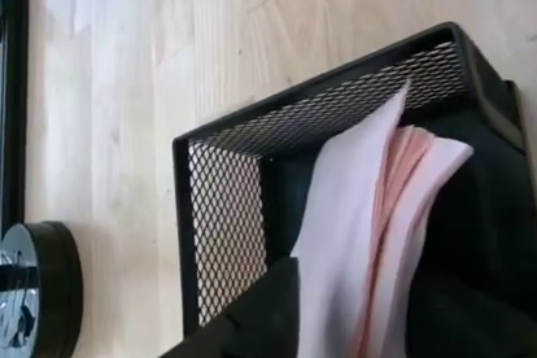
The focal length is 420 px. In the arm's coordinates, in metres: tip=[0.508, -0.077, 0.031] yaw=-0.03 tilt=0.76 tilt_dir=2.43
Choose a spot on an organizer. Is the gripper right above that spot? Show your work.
Organizer: pixel (245, 157)
Going straight down, the gripper lands at: (395, 264)
Error right in the picture ≈ -0.057 m
Error up in the picture ≈ 0.039 m
Picture right, in the arm's axes = (cos(yaw), sin(yaw)) = (cos(-0.03), sin(-0.03)) = (1.000, -0.030)
Picture up, in the arm's axes = (-sin(yaw), cos(yaw)) = (0.030, 1.000)
Move = error right · picture right + error up · picture up = -0.057 · (1.000, -0.030) + 0.039 · (0.030, 1.000) = (-0.056, 0.041) m
New position = tip + move = (0.508, -0.077) + (-0.056, 0.041) = (0.452, -0.036) m
Length of the move = √((-0.056)² + 0.041²) = 0.069 m
Lined up (within 0.02 m)? 0.069 ≥ 0.02, so no
